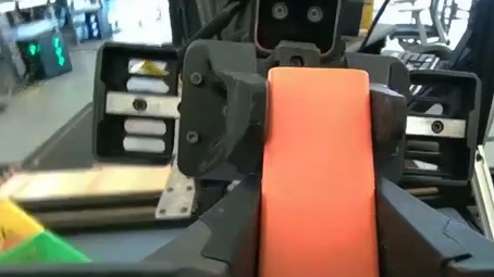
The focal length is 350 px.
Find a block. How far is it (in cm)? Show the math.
Pixel: (318, 181)
Edge pixels: (261, 178), (374, 181)
Span in the image = √((374 − 261)² + (181 − 178)²) = 113 px
Actual span ≈ 3.0 cm
Depth = focal length × actual span ÷ span in the image = 350 × 3.0 ÷ 113 = 9.3 cm
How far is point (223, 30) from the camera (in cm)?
24.6
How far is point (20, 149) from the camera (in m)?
2.576
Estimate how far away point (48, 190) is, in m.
0.579
